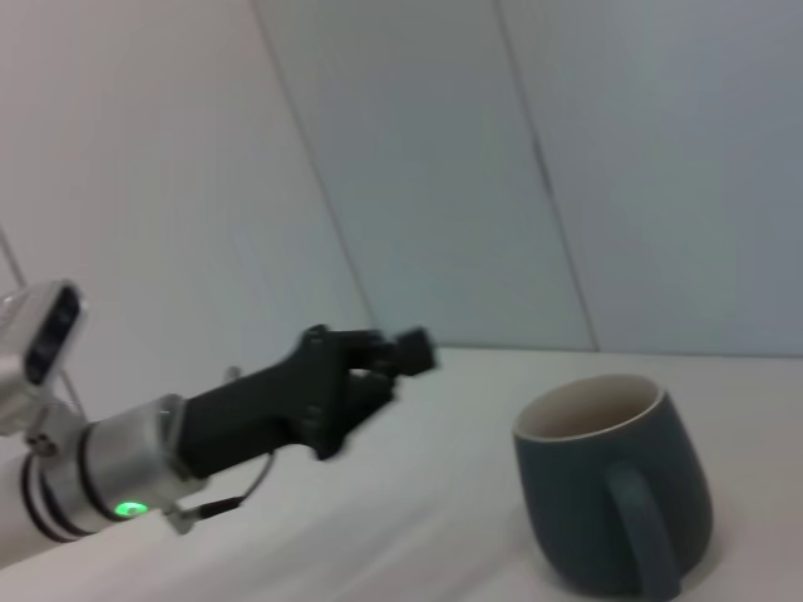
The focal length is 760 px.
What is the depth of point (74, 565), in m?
0.66
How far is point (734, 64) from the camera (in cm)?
50.6
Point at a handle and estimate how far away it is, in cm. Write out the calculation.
Pixel: (634, 501)
Edges: (627, 537), (664, 525)
Span in pixels = √((664 - 627)² + (537 - 525)²) = 39 px
True span ≈ 1.7 cm
Depth = focal length · true span / span in pixels = 760 · 1.7 / 39 = 33.1 cm
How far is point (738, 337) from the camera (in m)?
0.59
